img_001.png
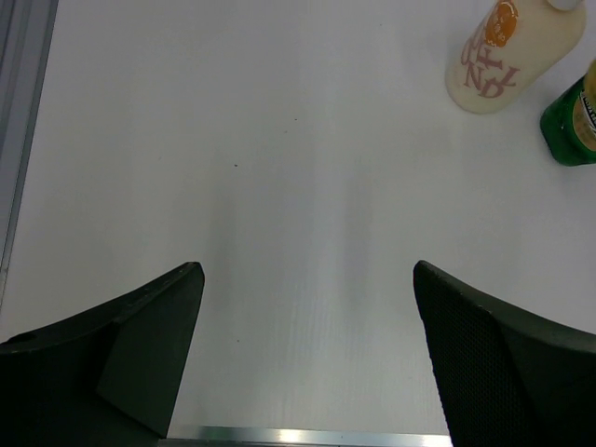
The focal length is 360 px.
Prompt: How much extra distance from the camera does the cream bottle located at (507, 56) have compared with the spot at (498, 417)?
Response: 23.5 centimetres

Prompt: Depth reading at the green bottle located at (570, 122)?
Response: 36.8 centimetres

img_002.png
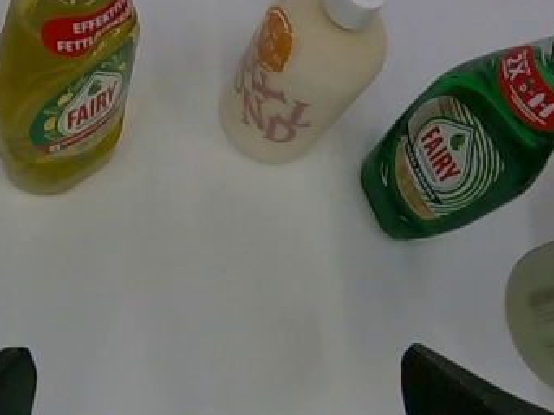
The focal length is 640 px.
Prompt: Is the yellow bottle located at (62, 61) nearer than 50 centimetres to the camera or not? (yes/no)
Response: Yes

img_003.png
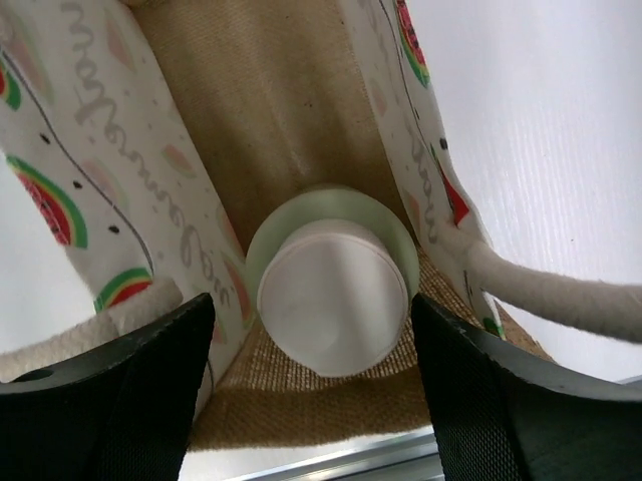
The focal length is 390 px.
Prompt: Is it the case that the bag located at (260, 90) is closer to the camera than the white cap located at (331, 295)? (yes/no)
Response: No

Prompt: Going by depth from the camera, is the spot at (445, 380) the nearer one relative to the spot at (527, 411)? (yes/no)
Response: No

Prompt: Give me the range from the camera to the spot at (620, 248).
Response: 27.1 centimetres

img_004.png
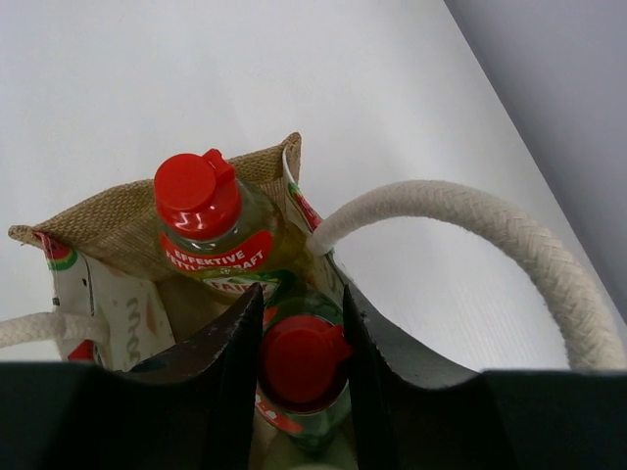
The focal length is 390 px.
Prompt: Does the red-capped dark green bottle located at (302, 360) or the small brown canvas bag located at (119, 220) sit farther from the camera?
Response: The small brown canvas bag

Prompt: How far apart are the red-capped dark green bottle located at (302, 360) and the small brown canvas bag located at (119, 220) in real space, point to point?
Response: 13.2 centimetres

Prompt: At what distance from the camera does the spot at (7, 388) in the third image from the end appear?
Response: 12.6 centimetres

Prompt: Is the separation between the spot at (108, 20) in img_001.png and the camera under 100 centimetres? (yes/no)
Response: Yes

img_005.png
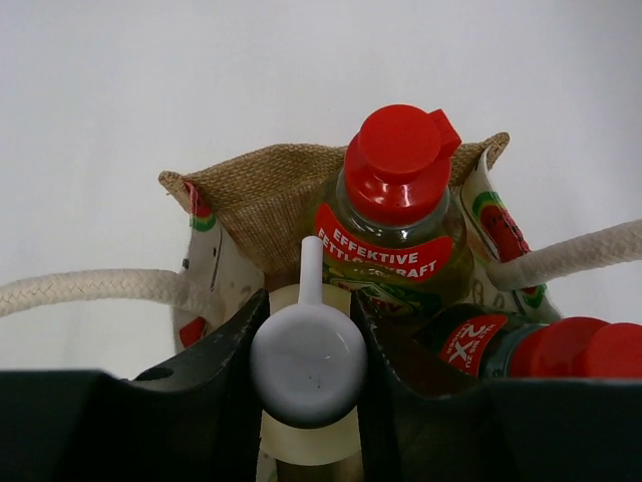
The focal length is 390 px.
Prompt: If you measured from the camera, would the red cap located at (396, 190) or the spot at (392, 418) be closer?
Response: The spot at (392, 418)

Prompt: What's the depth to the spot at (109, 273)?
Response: 13.1 centimetres

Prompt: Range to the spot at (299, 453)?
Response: 15.7 centimetres

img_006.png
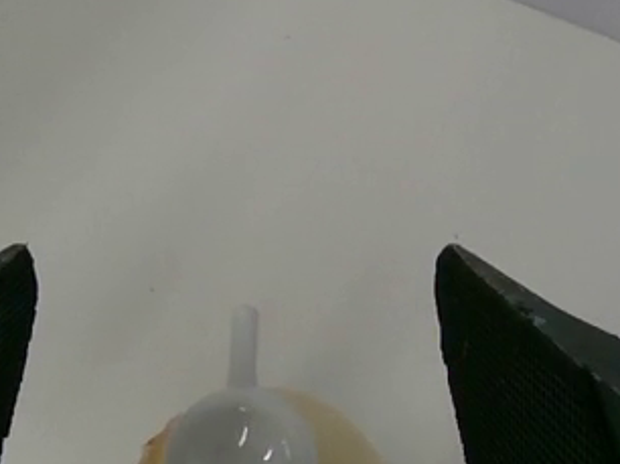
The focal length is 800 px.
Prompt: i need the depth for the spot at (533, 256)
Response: 38.5 centimetres

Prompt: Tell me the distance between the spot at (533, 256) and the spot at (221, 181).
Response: 15.6 centimetres

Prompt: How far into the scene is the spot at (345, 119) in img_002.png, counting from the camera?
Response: 51.3 centimetres

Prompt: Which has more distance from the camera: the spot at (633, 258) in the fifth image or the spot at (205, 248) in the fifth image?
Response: The spot at (205, 248) in the fifth image

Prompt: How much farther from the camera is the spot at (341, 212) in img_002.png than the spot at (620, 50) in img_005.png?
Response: 13.6 centimetres

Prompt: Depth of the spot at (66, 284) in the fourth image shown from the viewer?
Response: 17.2 centimetres

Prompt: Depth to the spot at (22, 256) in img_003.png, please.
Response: 27.1 centimetres

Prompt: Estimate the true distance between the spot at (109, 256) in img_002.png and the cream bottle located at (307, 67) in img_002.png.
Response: 17.0 centimetres

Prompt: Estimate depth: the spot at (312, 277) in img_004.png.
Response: 23.1 centimetres

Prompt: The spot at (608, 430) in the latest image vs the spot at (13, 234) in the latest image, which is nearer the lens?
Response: The spot at (608, 430) in the latest image

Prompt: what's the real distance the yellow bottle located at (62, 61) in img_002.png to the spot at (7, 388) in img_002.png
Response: 19.6 centimetres

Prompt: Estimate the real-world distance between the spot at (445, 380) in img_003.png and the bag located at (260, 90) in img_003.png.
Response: 20.4 centimetres

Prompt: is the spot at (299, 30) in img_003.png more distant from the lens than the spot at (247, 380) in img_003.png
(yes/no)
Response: Yes

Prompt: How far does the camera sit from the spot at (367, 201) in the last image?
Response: 39.9 centimetres

